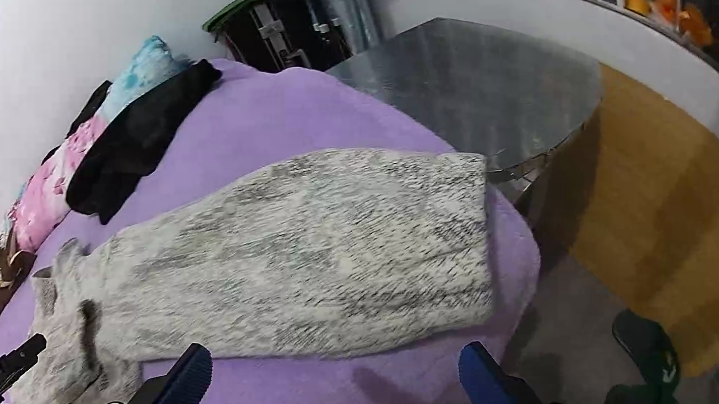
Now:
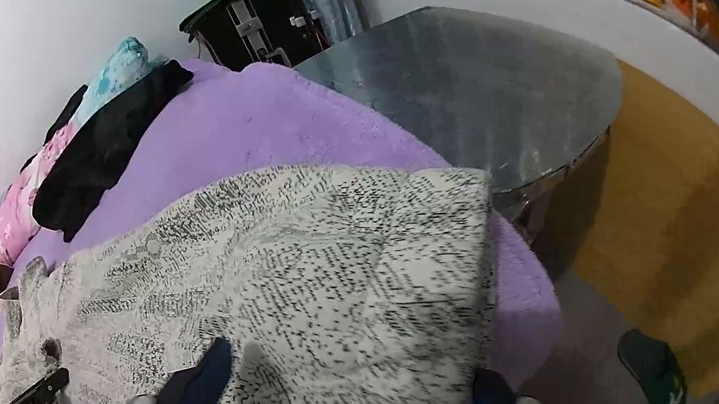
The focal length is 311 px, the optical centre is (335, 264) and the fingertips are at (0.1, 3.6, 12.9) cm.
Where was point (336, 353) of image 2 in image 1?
[405, 254]
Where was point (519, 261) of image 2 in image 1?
[507, 214]
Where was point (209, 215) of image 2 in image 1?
[283, 182]
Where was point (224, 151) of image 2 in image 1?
[272, 141]
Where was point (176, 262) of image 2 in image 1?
[251, 219]
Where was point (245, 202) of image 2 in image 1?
[313, 171]
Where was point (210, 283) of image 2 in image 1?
[292, 227]
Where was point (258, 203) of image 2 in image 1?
[325, 171]
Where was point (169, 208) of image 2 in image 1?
[243, 179]
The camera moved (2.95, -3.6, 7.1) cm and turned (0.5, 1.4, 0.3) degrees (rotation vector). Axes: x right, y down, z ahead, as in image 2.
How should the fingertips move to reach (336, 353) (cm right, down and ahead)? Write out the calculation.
Same point in image 1: (405, 254)
Lens distortion: small
With the camera's turn undone = (405, 254) rotated by (-0.5, -1.4, -0.3) degrees = (397, 256)
Shift in y = 256 - 353 = -97 px
Pixels from centre = 256 - 264 = -8 px
Depth = (focal length × move down - pixels from centre × move ahead) / shift = (311 × (-3.6) - (-8) × 7.1) / (-97) = (-1119.6 - (-56.8)) / (-97) = -1062.8 / (-97) = 11.0 cm
Right of the camera = (x - centre x) × depth / focal length = (336 - 335) × 11.0 / 311 = 0.0 cm
Down from the camera = (y - centre y) × depth / focal length = (353 - 264) × 11.0 / 311 = 3.1 cm
Offset = (right, down, depth) - fingertips = (0.0, 3.1, 11.0) - (0.1, 3.6, 12.9) = (-0.1, -0.5, -1.9) cm
If I closed now, would that point be between the fingertips? yes
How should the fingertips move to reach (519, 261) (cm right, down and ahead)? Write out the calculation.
Same point in image 1: (507, 214)
Lens distortion: too large to triangulate
Depth ≈ 13.5 cm
Right of the camera ≈ 9.1 cm
Down from the camera ≈ -0.2 cm
Offset = (right, down, depth) - fingertips = (9.1, -0.2, 13.5) - (0.1, 3.6, 12.9) = (9.0, -3.8, 0.6) cm
If I closed now, would that point be between the fingertips? no
